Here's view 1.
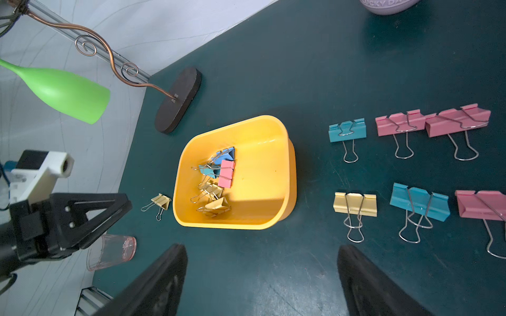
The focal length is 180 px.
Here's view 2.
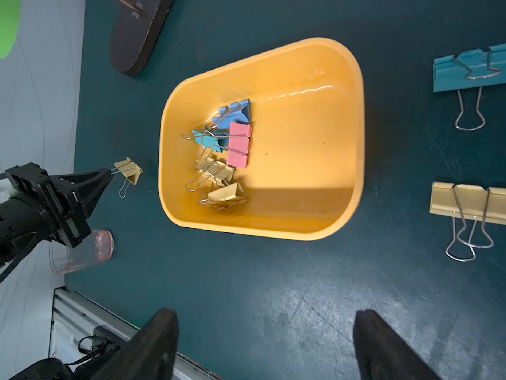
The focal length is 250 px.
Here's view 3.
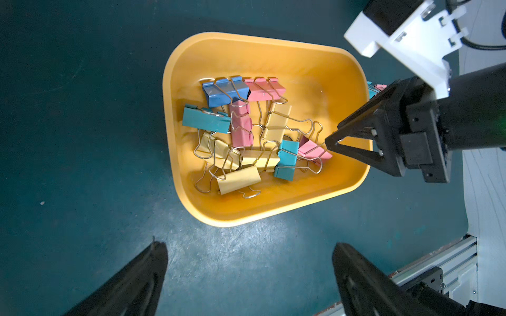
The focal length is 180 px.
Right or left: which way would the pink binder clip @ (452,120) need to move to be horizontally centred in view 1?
left
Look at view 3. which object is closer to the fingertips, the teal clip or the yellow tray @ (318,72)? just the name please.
teal clip
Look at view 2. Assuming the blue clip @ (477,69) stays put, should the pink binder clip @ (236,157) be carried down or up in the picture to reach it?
up
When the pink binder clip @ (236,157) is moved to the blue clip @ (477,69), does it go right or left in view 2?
right
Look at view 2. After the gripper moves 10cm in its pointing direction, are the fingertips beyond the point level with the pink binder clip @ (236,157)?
No
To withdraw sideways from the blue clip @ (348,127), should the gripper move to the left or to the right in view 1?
left
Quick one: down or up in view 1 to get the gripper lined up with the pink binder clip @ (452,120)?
up
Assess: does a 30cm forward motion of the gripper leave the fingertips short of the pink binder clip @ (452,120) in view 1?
No
